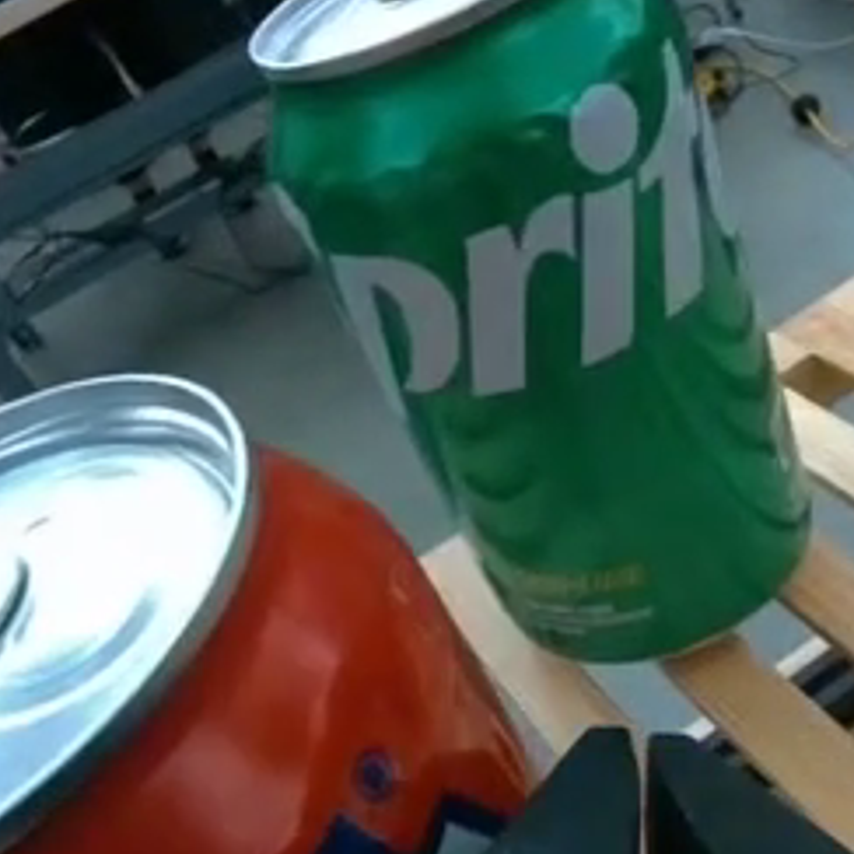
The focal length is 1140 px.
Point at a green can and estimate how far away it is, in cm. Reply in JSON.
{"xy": [491, 145], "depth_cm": 14.6}
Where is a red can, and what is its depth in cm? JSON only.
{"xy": [71, 750], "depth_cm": 9.6}
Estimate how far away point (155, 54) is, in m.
2.538
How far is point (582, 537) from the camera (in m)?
0.191
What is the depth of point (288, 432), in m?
2.284
